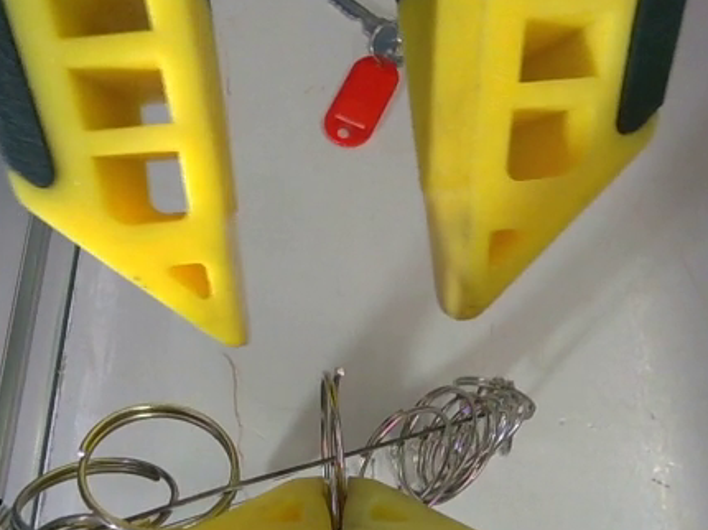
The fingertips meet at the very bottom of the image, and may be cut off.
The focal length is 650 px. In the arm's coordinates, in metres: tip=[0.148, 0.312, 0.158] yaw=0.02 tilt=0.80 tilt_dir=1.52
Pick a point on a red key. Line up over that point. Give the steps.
Red key: pixel (361, 97)
Spot straight below the gripper: (305, 508)
Offset right in the image ≈ 0.021 m
Offset up in the image ≈ 0.171 m
Image right, in the arm's axes = (cos(yaw), sin(yaw)) = (cos(0.02), sin(0.02)) = (1.000, 0.020)
Image up, in the arm's axes = (-sin(yaw), cos(yaw)) = (-0.020, 1.000)
Move = offset right × image right + offset up × image up = 0.021 × (1.000, 0.020) + 0.171 × (-0.020, 1.000) = (0.018, 0.171) m
Goal = tip + move = (0.148, 0.312) + (0.018, 0.171) = (0.166, 0.483) m
Length of the move = √(0.018² + 0.171²) = 0.172 m
Already lined up (within 0.02 m)? 0.172 ≥ 0.02, so no
